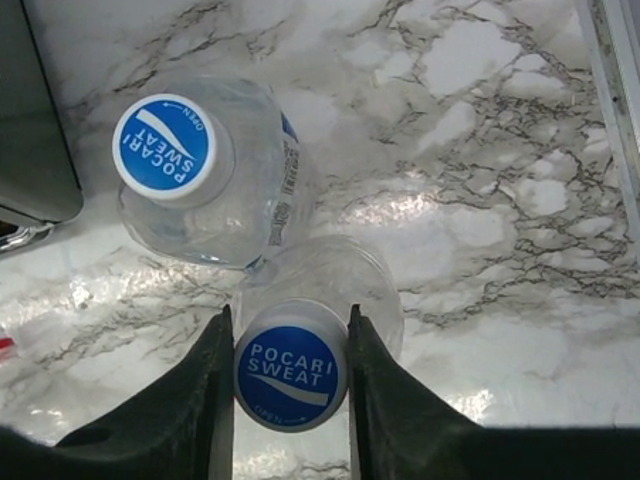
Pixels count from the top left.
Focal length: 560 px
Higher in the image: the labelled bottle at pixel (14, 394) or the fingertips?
the fingertips
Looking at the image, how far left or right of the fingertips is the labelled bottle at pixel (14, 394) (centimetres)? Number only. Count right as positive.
-19.4
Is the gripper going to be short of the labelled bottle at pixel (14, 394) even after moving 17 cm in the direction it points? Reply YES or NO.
NO
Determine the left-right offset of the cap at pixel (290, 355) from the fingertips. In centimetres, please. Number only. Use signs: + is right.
-0.1
